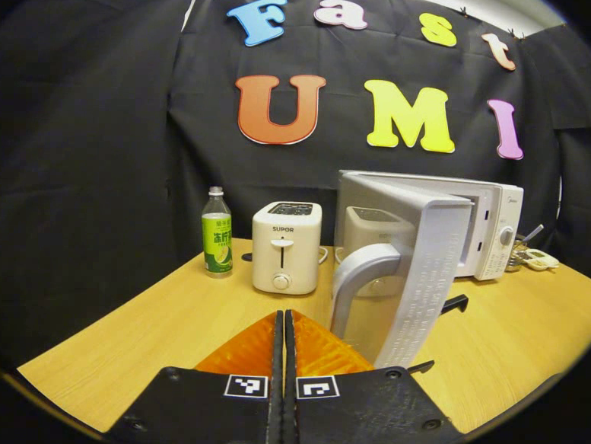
Tell me the distance from the viewpoint to the table at (149, 332). Use metres. A rough figure will do. Digits only. Answer: 0.26
Any idea how far the table at (149, 332) is from the toaster at (287, 247), in metres? A rough figure will do. Digits only. Answer: 0.26
What's the as-the-crow-flies distance from point (220, 202) to point (303, 288), in metres? A rough figure will do. Digits only. Answer: 0.23
What distance separates point (181, 166) from the camera, in metres? A rough figure will do. Digits only. Answer: 0.74
How far from the camera would you say the toaster at (287, 247) is, in metres? A rough figure will do. Digits only. Answer: 0.39
camera to point (313, 238) distance pls
Use metres. A rough figure will do. Digits only. Answer: 0.40
Where along the depth axis is point (185, 42), counting from the camera, in metres? A rough figure will do. Digits only. Answer: 0.62
Guess how far point (220, 202) is from the lens. Use metres. A rough figure will do. Digits only. Answer: 0.44
